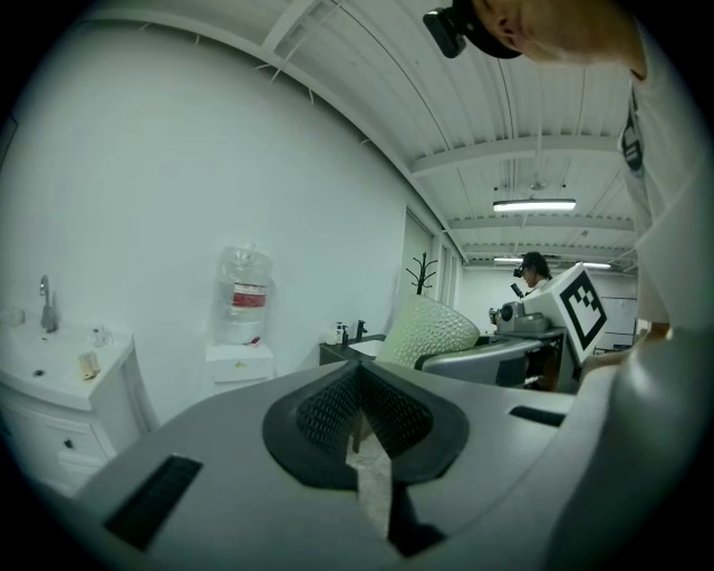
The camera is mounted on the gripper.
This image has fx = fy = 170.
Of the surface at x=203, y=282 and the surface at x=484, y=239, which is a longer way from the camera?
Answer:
the surface at x=484, y=239
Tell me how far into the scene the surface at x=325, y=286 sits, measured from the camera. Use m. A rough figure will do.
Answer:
1.2 m
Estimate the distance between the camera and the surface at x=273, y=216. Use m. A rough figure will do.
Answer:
0.9 m
